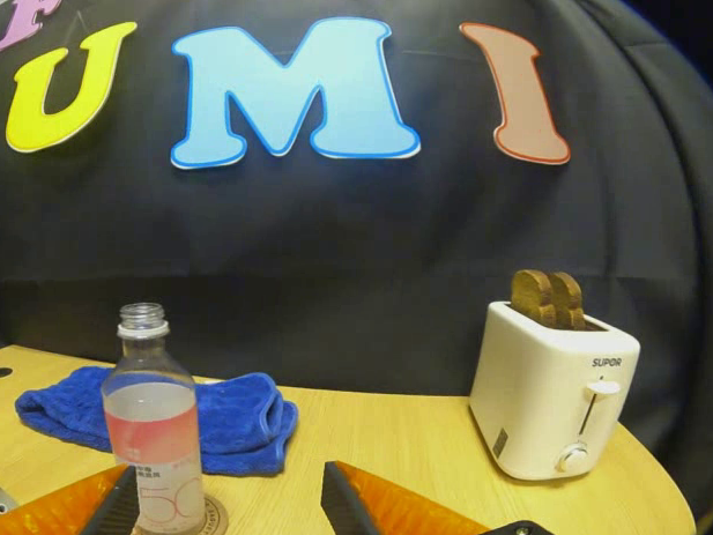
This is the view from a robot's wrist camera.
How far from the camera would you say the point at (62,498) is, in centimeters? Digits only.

6.8

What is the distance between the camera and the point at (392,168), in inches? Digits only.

19.7

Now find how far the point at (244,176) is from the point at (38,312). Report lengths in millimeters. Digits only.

523

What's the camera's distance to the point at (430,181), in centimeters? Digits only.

50.1

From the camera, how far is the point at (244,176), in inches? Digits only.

19.7

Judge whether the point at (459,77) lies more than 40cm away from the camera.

Yes

